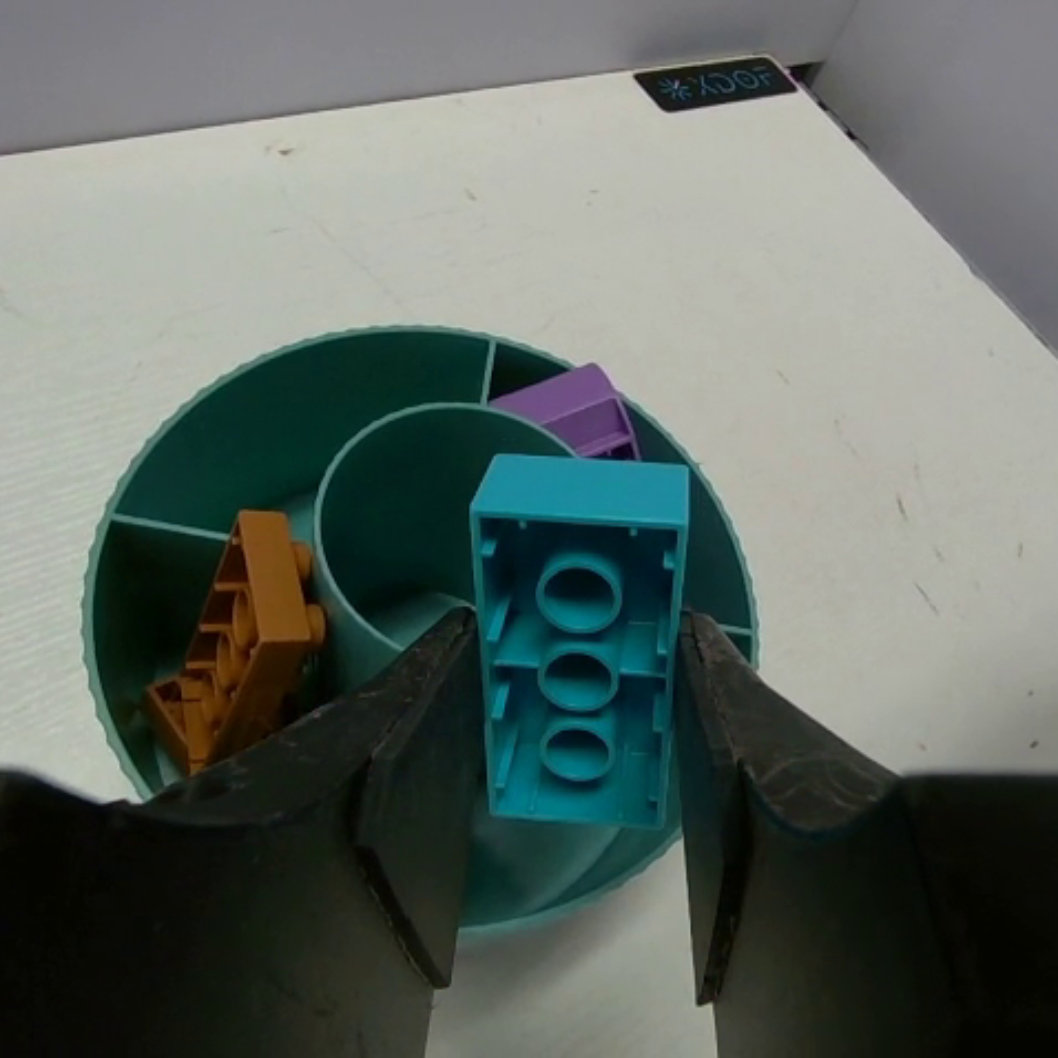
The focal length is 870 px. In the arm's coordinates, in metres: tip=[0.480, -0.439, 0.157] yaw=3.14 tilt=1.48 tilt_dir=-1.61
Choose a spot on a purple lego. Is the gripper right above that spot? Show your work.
Purple lego: at (576, 406)
Going straight down, the gripper lands at: (580, 633)
Gap right in the picture: about 0.007 m
Gap up in the picture: about 0.081 m
Picture right, in the arm's axes = (cos(yaw), sin(yaw)) = (cos(3.14), sin(3.14)) = (-1.000, 0.002)
Picture up, in the arm's axes = (-sin(yaw), cos(yaw)) = (-0.002, -1.000)
Move = gap right * picture right + gap up * picture up = 0.007 * (-1.000, 0.002) + 0.081 * (-0.002, -1.000) = (-0.007, -0.081) m
New position = tip + move = (0.480, -0.439) + (-0.007, -0.081) = (0.473, -0.520) m
Length of the move = sqrt((-0.007)^2 + (-0.081)^2) = 0.081 m
Lined up (within 0.02 m)? 0.081 >= 0.02, so no
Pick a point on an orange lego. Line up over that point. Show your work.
Orange lego: at (257, 631)
Going straight down, the gripper lands at: (580, 633)
Gap right in the picture: about -0.054 m
Gap up in the picture: about 0.005 m
Picture right, in the arm's axes = (cos(yaw), sin(yaw)) = (cos(3.14), sin(3.14)) = (-1.000, 0.002)
Picture up, in the arm's axes = (-sin(yaw), cos(yaw)) = (-0.002, -1.000)
Move = gap right * picture right + gap up * picture up = -0.054 * (-1.000, 0.002) + 0.005 * (-0.002, -1.000) = (0.054, -0.005) m
New position = tip + move = (0.480, -0.439) + (0.054, -0.005) = (0.534, -0.444) m
Length of the move = sqrt(0.054^2 + (-0.005)^2) = 0.054 m
Lined up before the move (within 0.02 m)? 0.054 >= 0.02, so no
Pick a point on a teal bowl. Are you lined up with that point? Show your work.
Teal bowl: at (386, 448)
Going straight down, the gripper lands at: (580, 633)
Gap right in the picture: about -0.037 m
Gap up in the picture: about 0.051 m
Picture right, in the arm's axes = (cos(yaw), sin(yaw)) = (cos(3.14), sin(3.14)) = (-1.000, 0.002)
Picture up, in the arm's axes = (-sin(yaw), cos(yaw)) = (-0.002, -1.000)
Move = gap right * picture right + gap up * picture up = -0.037 * (-1.000, 0.002) + 0.051 * (-0.002, -1.000) = (0.037, -0.051) m
New position = tip + move = (0.480, -0.439) + (0.037, -0.051) = (0.517, -0.490) m
Length of the move = sqrt(0.037^2 + (-0.051)^2) = 0.063 m
Lined up (within 0.02 m)? 0.063 >= 0.02, so no
